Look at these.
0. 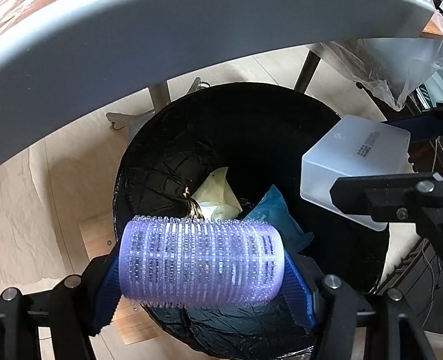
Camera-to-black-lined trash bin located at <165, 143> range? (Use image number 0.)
0.209 meters
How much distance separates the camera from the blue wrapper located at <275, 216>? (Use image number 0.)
0.302 meters
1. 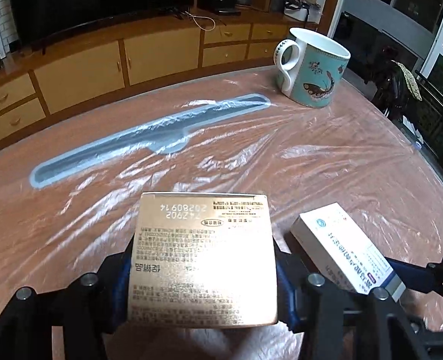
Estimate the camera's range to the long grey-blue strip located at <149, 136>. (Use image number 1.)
0.208 meters
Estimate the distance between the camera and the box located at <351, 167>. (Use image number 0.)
0.099 meters
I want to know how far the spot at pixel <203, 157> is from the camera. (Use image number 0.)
0.277 meters
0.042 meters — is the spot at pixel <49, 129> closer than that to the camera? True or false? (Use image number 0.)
false
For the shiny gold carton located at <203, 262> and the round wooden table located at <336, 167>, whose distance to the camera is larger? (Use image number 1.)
the round wooden table
